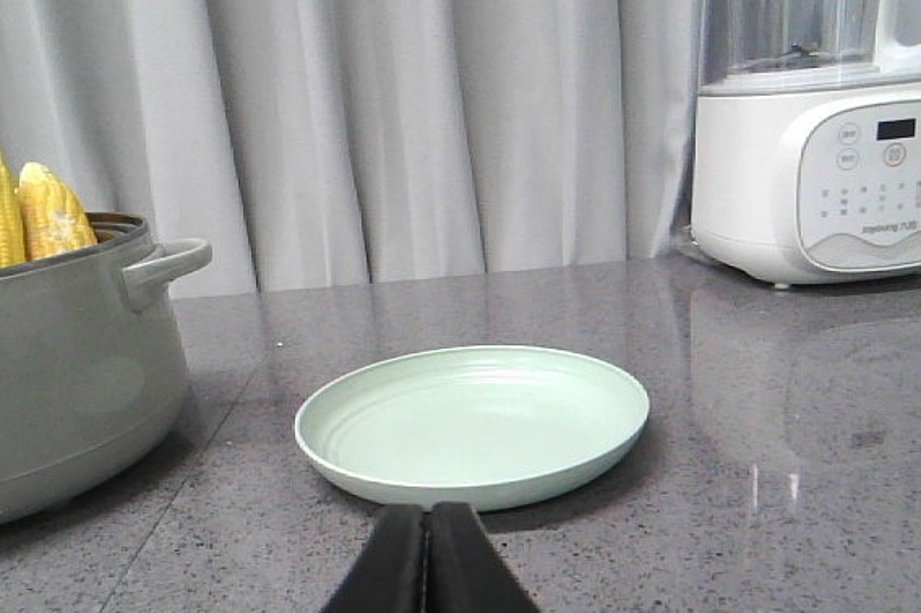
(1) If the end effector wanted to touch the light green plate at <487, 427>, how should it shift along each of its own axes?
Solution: You'd move 3.9cm right, 13.5cm down and 32.8cm forward.
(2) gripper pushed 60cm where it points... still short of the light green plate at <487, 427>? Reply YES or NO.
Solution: NO.
